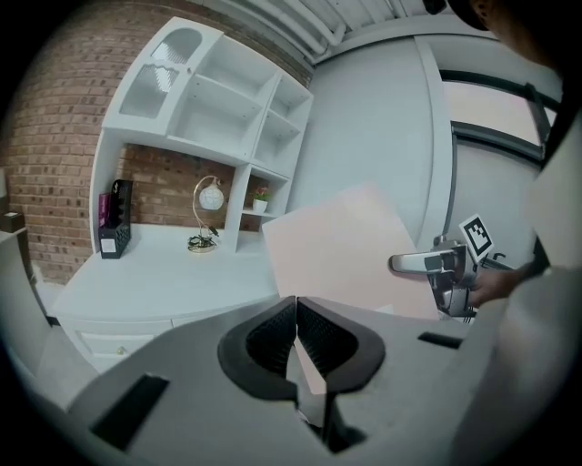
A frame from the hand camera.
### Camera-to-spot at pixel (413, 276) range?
16.7 cm

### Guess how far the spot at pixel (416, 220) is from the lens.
49.9 cm

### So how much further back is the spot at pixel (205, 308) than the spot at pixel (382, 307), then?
16.5 cm

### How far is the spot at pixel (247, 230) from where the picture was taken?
102.2 cm

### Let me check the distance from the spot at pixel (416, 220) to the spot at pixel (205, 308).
88.4 cm

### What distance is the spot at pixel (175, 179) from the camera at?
64.1 cm

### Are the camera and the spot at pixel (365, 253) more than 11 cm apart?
yep

